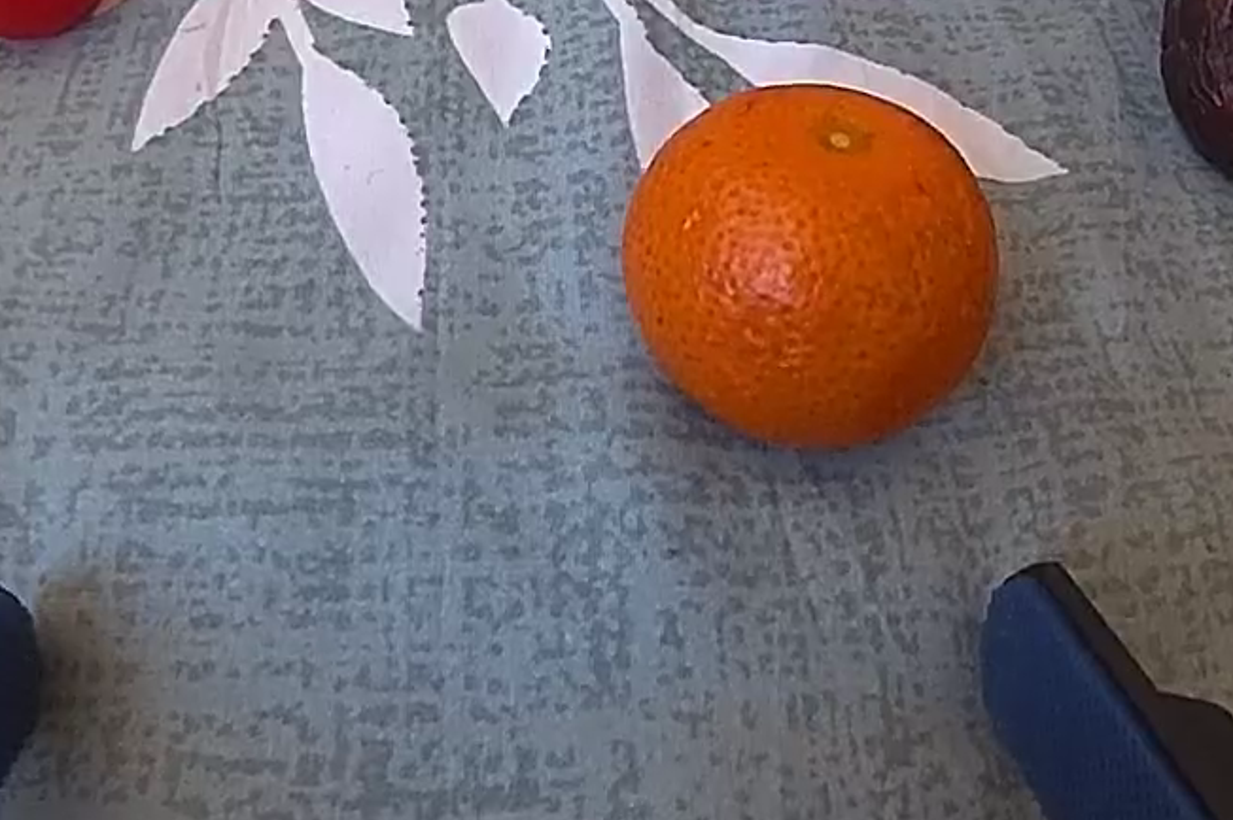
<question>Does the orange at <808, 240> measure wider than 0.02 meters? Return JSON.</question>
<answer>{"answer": true}</answer>
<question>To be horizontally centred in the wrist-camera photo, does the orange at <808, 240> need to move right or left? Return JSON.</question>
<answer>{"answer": "left"}</answer>
